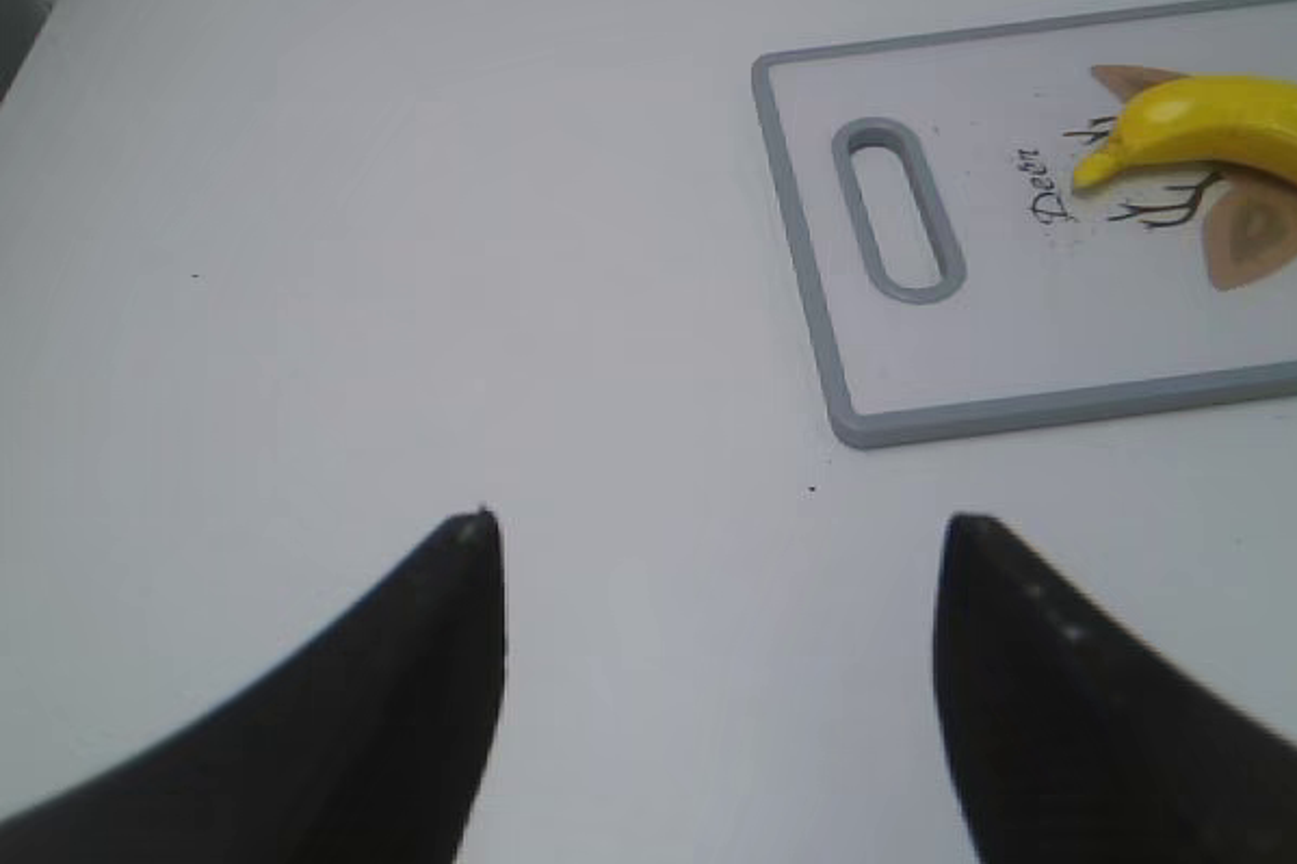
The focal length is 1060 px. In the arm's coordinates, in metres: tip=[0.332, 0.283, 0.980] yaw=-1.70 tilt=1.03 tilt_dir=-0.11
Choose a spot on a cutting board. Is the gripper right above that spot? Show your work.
Cutting board: at (984, 299)
Spot straight below the gripper: below the picture
Error right in the picture ~ 0.103 m
Error up in the picture ~ 0.221 m
Picture right, in the arm's axes = (cos(yaw), sin(yaw)) = (cos(-1.70), sin(-1.70)) = (-0.129, -0.992)
Picture up, in the arm's axes = (-sin(yaw), cos(yaw)) = (0.992, -0.129)
Move = error right * picture right + error up * picture up = 0.103 * (-0.129, -0.992) + 0.221 * (0.992, -0.129) = (0.206, -0.131) m
New position = tip + move = (0.332, 0.283) + (0.206, -0.131) = (0.538, 0.152) m
Length of the move = sqrt(0.206**2 + (-0.131)**2) = 0.244 m
Lined up (within 0.02 m)? 0.244 >= 0.02, so no
